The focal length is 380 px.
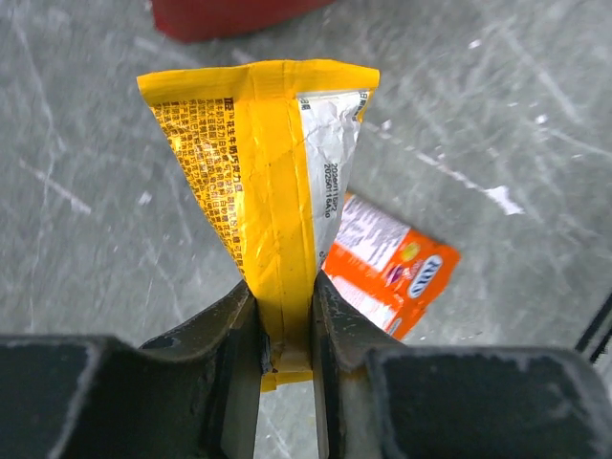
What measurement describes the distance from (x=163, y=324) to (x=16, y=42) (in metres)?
0.50

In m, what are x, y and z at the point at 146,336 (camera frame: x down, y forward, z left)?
(0.023, 0.081, 0.034)

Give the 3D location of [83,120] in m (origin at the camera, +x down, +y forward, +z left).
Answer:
(-0.123, 0.406, 0.242)

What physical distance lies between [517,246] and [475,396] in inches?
14.32

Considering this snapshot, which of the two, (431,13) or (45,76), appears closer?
(431,13)

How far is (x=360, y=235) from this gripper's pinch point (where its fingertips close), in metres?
0.19

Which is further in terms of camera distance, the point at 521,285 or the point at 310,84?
the point at 521,285

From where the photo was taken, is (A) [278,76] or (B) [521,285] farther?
(B) [521,285]

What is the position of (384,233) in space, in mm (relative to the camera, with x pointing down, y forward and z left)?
(2, 331, -70)

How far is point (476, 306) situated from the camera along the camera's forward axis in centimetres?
35.1

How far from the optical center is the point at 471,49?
1.164 ft

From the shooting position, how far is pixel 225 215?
0.348 ft

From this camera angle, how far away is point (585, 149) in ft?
1.12

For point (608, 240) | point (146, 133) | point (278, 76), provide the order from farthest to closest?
point (146, 133)
point (608, 240)
point (278, 76)

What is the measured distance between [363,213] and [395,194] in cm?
4.8

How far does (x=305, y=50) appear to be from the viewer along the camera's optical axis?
0.38m

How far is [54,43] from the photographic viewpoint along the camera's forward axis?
1.351 ft

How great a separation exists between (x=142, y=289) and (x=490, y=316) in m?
0.35

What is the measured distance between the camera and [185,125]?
10.4cm

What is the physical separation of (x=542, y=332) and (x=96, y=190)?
47.1cm

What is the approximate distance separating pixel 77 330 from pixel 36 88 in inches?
10.74

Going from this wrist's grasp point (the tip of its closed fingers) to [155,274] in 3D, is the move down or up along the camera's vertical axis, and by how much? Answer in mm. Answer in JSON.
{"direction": "down", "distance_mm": 26}

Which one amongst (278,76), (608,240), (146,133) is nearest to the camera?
(278,76)

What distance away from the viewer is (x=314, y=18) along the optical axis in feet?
1.23

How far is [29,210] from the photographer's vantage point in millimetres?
413

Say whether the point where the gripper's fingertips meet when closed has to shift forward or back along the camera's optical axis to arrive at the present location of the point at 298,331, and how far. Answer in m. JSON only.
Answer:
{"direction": "back", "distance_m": 0.031}

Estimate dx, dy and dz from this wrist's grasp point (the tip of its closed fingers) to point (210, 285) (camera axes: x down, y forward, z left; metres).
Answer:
(0.036, 0.235, 0.098)
